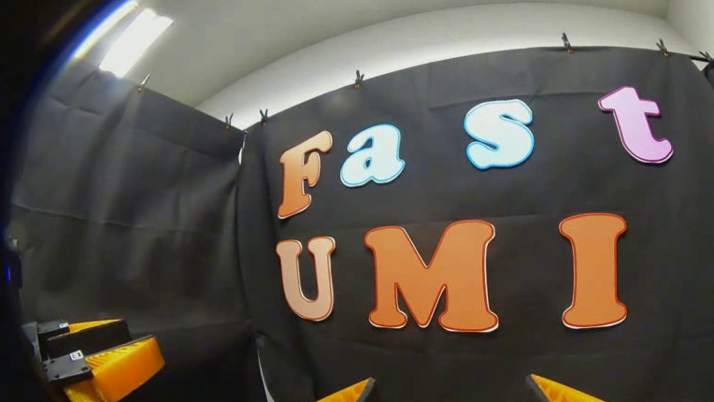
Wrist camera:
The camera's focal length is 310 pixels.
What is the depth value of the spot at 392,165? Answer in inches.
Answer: Around 34.1 inches.
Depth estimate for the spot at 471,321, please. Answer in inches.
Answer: About 24.7 inches from the camera.
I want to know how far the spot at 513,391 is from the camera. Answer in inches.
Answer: The depth is 20.2 inches.
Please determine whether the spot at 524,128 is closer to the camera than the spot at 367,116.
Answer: Yep.
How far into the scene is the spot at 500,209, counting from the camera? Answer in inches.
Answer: The depth is 26.0 inches.
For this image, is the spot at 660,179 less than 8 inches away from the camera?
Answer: Nope.
